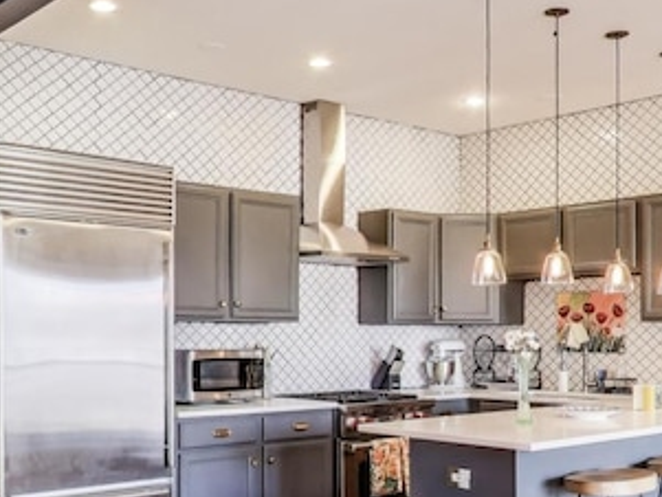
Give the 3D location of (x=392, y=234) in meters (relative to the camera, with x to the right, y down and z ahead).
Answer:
(0.45, -0.10, 6.73)

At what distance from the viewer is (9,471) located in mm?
4323

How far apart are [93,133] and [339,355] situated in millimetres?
2358

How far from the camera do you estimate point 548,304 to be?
6977 mm

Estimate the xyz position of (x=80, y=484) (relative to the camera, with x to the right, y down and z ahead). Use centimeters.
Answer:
(-124, 117, 456)

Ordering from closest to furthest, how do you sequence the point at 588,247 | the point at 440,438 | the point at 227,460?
the point at 440,438
the point at 227,460
the point at 588,247

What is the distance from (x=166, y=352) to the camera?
16.0 ft

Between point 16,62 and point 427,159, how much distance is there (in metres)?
3.35

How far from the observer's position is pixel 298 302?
6.08 metres

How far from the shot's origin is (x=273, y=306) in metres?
5.91

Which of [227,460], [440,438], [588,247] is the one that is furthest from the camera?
[588,247]

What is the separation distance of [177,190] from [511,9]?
213cm

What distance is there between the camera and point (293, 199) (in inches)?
241

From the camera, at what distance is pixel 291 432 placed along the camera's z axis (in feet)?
17.9

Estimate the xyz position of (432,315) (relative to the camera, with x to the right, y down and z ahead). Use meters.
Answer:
(0.75, 0.50, 6.89)

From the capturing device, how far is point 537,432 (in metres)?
4.00

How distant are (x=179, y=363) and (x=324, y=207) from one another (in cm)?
160

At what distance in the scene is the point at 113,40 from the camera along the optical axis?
17.0 feet

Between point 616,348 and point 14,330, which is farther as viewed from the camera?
point 616,348

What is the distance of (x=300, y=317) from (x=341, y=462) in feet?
3.71

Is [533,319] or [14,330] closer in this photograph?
[14,330]

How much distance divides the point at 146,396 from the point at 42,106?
176 cm

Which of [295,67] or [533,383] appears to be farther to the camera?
[533,383]
